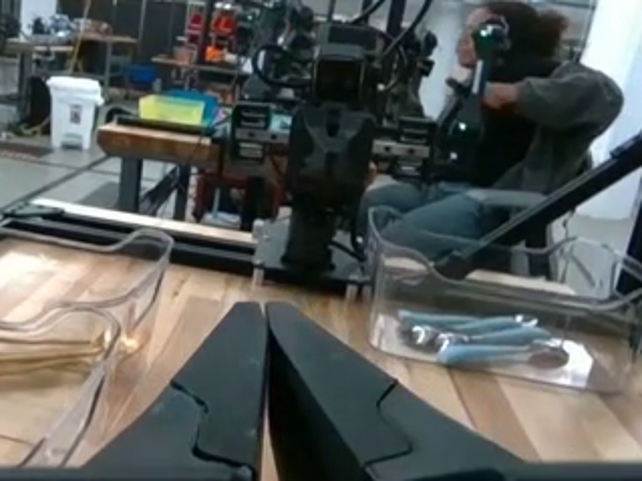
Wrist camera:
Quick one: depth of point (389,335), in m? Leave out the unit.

0.640

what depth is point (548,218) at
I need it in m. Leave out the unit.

0.757

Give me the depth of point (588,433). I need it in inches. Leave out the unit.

21.9

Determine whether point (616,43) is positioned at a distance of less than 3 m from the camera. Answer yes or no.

no

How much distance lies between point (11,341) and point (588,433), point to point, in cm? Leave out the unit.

46.4

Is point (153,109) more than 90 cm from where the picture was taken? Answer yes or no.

yes

